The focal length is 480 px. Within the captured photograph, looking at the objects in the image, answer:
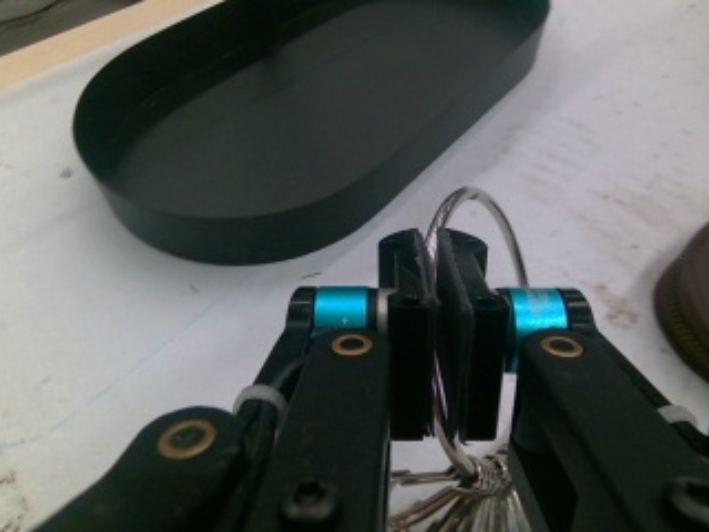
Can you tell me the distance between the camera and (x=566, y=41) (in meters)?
0.311

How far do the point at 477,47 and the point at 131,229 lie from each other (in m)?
0.233

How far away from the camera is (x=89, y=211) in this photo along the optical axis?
0.749ft

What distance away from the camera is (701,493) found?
4.5 centimetres

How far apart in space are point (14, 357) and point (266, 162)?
0.132 m

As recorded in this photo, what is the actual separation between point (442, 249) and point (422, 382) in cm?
3.3

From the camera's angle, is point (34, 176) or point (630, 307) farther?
point (34, 176)

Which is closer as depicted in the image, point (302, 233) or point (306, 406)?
point (306, 406)

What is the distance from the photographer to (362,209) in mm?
209

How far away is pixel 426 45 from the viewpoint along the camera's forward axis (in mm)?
307

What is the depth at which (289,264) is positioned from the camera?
8.15 inches

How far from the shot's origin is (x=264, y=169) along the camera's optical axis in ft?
0.791

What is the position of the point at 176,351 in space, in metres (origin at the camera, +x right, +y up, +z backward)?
(-0.066, -0.032, -0.185)

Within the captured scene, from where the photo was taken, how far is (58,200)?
0.765 feet

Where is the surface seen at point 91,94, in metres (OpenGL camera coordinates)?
(-0.122, 0.081, -0.233)

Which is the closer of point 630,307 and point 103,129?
point 630,307

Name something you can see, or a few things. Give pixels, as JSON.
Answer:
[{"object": "thin wire key ring", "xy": [486, 236]}]

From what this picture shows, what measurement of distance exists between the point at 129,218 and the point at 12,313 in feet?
0.189
